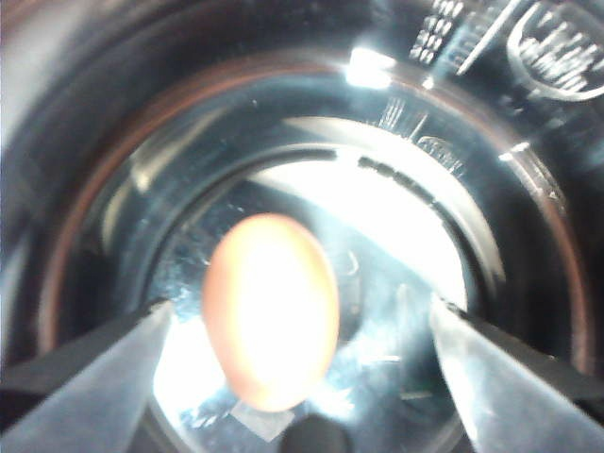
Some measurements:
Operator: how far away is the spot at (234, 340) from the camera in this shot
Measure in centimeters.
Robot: 11.2 centimeters
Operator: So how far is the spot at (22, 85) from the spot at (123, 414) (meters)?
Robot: 0.072 meters
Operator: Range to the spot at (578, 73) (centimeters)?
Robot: 10.0 centimeters
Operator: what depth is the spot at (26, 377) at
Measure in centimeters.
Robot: 6.4 centimeters
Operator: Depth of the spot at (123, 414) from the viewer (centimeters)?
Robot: 8.3 centimeters
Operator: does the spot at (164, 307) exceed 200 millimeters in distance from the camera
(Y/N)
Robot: N
